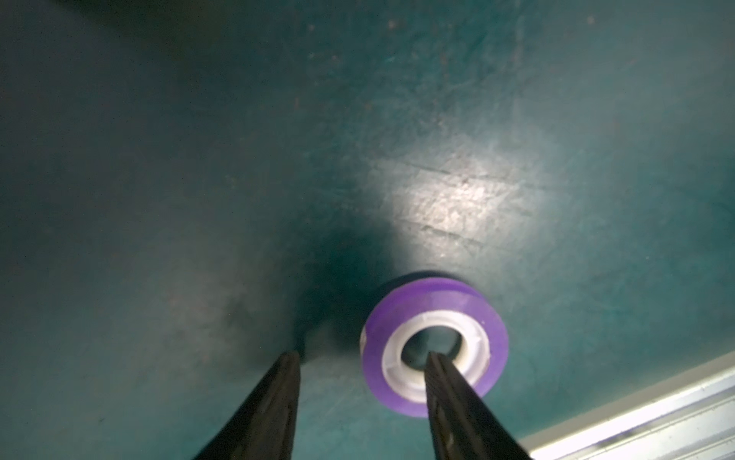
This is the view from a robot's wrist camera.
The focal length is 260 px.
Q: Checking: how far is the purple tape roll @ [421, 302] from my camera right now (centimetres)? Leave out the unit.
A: 8.8
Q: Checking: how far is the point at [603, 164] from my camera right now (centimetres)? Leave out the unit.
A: 8.1
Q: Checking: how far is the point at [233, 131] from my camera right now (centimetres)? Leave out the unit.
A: 7.3
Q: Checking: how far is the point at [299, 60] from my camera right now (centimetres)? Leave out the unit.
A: 6.9
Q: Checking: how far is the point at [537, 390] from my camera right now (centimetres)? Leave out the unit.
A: 11.1
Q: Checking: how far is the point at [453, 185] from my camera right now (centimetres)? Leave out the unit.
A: 8.1
